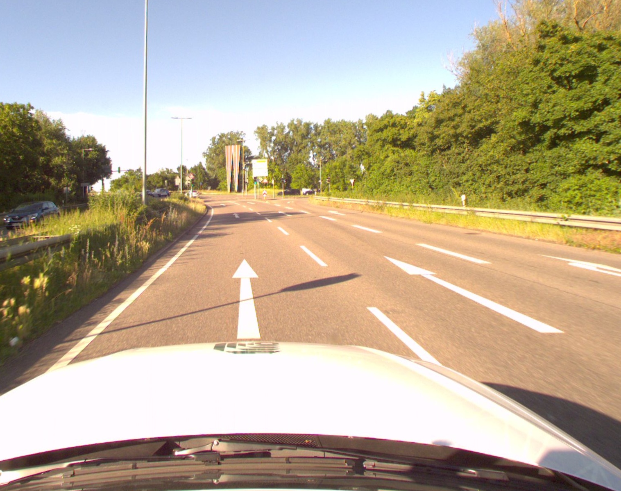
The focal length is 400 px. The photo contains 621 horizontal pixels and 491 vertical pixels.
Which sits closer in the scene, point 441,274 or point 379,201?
point 441,274

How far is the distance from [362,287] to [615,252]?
706 centimetres

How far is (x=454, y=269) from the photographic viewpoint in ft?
26.5

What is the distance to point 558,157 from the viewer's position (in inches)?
675

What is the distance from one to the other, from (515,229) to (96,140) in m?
76.5

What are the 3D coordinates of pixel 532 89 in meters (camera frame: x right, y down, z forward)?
(8.66, -6.20, 16.99)

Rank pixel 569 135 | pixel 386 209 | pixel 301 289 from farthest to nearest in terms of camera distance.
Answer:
pixel 386 209 → pixel 569 135 → pixel 301 289

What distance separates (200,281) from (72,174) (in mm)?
43456

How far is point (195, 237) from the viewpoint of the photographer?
42.6ft

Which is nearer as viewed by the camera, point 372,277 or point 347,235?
point 372,277

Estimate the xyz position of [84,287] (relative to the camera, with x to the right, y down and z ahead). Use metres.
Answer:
(-3.53, 0.67, 5.80)

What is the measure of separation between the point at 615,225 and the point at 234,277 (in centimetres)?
950

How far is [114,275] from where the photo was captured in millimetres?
6783

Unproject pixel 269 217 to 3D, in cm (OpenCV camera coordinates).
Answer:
(-239, -154, 2191)

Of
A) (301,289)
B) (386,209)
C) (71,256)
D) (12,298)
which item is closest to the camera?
(12,298)

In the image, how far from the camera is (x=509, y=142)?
2016 cm

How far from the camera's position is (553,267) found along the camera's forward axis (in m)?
8.44

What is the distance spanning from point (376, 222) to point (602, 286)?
11797mm

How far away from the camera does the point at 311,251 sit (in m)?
9.92

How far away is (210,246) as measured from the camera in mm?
10792

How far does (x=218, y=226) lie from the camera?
56.4 ft

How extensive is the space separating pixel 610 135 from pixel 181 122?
3848 centimetres

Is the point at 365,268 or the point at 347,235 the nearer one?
the point at 365,268
